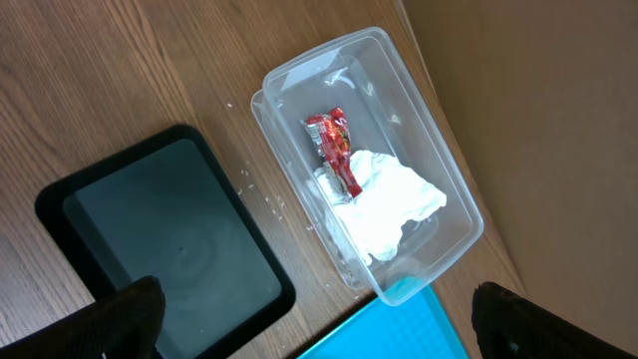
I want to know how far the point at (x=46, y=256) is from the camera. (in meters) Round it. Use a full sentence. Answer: In this image, the depth of the point at (x=46, y=256) is roughly 0.36 meters.
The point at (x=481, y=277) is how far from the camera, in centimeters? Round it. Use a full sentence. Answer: From the lens, the point at (x=481, y=277) is about 57 centimeters away.
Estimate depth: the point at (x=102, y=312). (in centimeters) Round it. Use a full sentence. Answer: The range from the camera to the point at (x=102, y=312) is 7 centimeters.
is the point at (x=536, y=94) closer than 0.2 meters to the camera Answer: Nope.
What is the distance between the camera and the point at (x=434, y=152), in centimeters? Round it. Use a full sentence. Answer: In this image, the depth of the point at (x=434, y=152) is roughly 45 centimeters.
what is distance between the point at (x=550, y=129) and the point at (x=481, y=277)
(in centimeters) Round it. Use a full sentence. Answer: The point at (x=550, y=129) and the point at (x=481, y=277) sit about 28 centimeters from each other.
